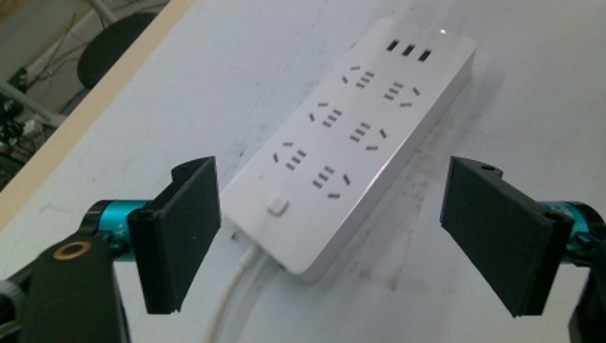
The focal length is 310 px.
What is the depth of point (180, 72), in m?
0.363
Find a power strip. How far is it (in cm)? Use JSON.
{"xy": [299, 197], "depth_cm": 20.5}
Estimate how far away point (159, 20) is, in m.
0.441
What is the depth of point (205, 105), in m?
0.323
